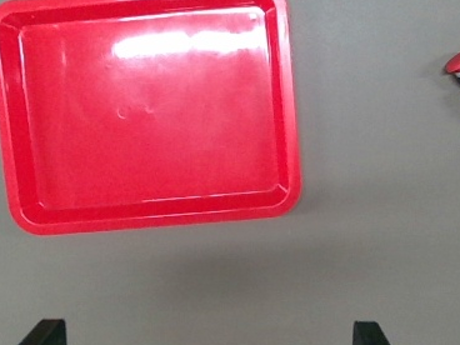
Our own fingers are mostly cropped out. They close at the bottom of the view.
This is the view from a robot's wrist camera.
The forward distance from the fingertips along the gripper's pointing direction to the shallow red plastic tray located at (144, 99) is 404 mm.
Along its own axes, the gripper should go toward the shallow red plastic tray by 103 mm to the left and 83 mm up.
